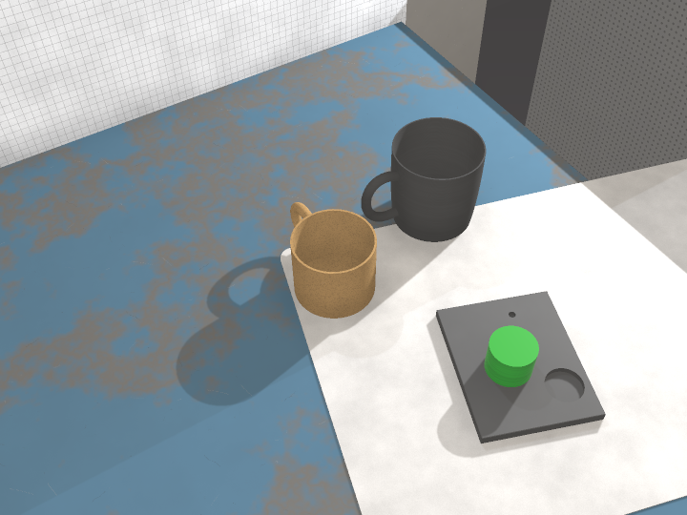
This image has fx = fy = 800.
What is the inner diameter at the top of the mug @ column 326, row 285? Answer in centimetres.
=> 7.4
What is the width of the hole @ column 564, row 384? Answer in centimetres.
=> 3.4
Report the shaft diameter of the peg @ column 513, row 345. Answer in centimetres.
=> 4.2
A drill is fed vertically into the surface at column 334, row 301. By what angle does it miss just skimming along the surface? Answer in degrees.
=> 0
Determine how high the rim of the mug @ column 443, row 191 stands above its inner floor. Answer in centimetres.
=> 8.7
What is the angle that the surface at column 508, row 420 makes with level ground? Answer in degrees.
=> 0
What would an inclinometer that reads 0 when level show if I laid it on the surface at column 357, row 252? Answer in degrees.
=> 90
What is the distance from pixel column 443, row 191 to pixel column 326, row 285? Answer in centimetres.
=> 14.4
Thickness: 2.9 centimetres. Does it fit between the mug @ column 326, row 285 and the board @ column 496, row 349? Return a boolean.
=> True
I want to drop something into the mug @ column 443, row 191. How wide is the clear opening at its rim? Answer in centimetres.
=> 8.7
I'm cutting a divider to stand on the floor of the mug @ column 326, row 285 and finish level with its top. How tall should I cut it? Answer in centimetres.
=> 6.3
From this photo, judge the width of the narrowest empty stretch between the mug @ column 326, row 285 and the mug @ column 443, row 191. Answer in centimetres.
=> 2.5
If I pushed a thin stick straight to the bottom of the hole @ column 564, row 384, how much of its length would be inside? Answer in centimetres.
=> 0.6
